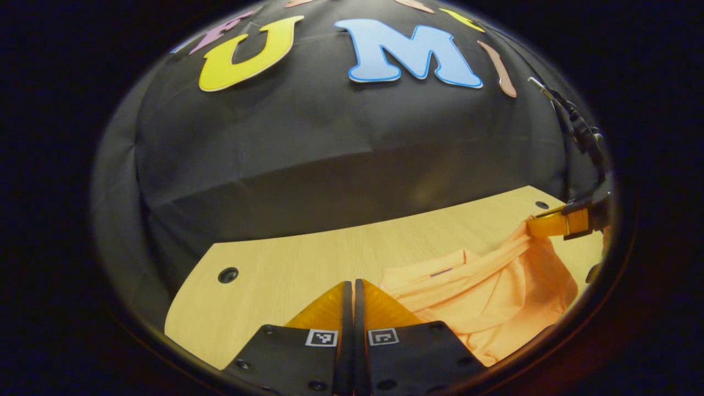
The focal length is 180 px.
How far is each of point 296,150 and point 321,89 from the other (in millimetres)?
165

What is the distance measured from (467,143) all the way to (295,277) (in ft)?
1.638

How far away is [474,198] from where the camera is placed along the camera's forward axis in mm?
419

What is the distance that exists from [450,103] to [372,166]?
0.860ft

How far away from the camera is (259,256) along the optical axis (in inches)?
12.74

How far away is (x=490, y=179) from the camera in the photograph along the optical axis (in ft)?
1.303

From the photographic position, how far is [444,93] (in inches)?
11.48

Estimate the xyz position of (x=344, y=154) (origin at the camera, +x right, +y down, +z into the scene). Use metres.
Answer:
(-0.016, -0.110, 0.346)

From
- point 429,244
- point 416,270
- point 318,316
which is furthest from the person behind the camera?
point 429,244

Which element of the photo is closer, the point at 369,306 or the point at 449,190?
the point at 369,306

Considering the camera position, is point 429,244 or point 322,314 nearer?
point 322,314

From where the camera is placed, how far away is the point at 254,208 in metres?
0.386

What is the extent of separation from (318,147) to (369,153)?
0.107 metres

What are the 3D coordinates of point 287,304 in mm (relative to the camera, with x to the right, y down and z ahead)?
(-96, 172, 207)

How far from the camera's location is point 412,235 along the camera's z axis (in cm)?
33.0

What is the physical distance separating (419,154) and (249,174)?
1.261 ft

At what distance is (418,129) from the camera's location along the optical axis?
1.078 feet

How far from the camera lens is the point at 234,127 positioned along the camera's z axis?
0.309m

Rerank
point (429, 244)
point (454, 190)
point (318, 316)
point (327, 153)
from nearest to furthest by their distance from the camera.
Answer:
point (318, 316) → point (429, 244) → point (327, 153) → point (454, 190)

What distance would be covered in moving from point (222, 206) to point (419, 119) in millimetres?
540

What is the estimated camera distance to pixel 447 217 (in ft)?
1.187

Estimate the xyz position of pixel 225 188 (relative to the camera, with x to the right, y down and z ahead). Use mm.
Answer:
(-320, -41, 360)
